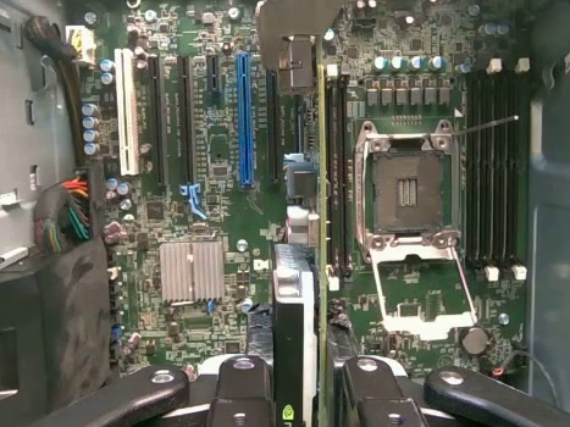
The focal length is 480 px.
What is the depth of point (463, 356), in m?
0.363
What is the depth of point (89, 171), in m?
0.324
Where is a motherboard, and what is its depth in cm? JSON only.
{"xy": [210, 155], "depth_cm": 34.5}
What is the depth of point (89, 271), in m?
0.295
